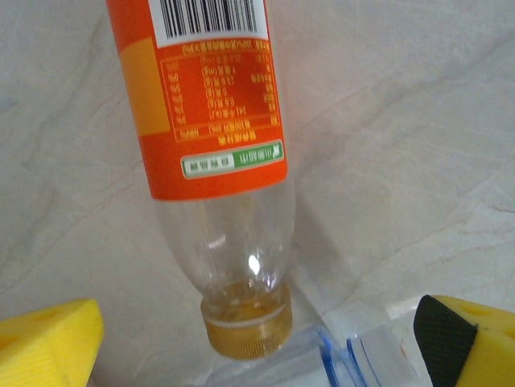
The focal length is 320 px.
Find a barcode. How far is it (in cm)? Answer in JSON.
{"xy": [181, 20], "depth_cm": 9.2}
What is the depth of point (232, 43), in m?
0.096
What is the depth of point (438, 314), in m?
0.081
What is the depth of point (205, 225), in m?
0.124
